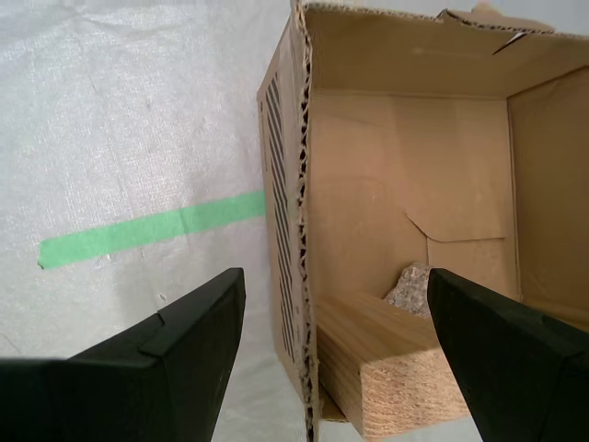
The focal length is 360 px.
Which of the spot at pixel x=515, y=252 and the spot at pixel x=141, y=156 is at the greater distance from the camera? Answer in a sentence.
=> As for the spot at pixel x=515, y=252 and the spot at pixel x=141, y=156, the farther away is the spot at pixel x=515, y=252.
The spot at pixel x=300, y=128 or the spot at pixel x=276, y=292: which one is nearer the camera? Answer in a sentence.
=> Between the spot at pixel x=300, y=128 and the spot at pixel x=276, y=292, the one closer to the camera is the spot at pixel x=300, y=128.
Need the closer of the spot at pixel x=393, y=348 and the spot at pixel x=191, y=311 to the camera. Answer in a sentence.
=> The nearer to the camera, of the spot at pixel x=393, y=348 and the spot at pixel x=191, y=311, is the spot at pixel x=191, y=311.
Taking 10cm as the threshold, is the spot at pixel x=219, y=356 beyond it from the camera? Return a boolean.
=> false
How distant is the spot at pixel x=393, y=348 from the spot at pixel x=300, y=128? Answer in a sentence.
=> Taking depth into account, the spot at pixel x=300, y=128 and the spot at pixel x=393, y=348 are 11.8cm apart.
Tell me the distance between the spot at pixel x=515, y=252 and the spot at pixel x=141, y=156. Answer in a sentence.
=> The actual distance between the spot at pixel x=515, y=252 and the spot at pixel x=141, y=156 is close to 32.4cm.
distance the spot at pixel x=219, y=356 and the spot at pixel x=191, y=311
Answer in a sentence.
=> Taking depth into account, the spot at pixel x=219, y=356 and the spot at pixel x=191, y=311 are 1.6cm apart.
